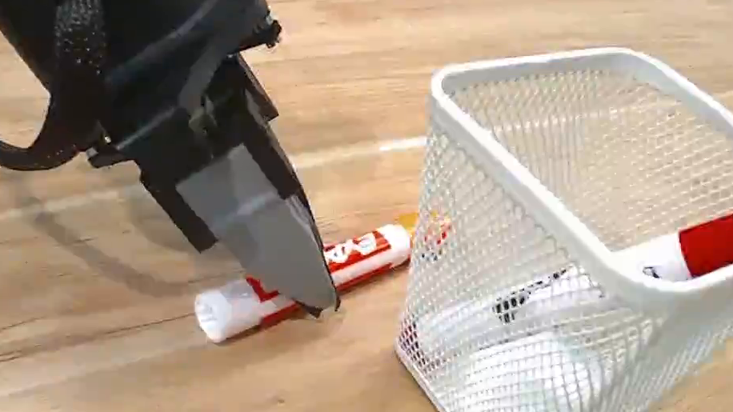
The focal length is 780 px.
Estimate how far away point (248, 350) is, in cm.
28.2
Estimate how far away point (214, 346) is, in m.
0.281
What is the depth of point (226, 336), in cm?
27.8
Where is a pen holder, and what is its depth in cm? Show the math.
Pixel: (562, 160)
Endpoints: (406, 366), (705, 94)
Size in pixels = √((705 − 406)² + (366 − 94)²) = 404 px
Physical size ≈ 13.3 cm
Depth = focal length × physical size ÷ size in pixels = 780 × 13.3 ÷ 404 = 25.7 cm
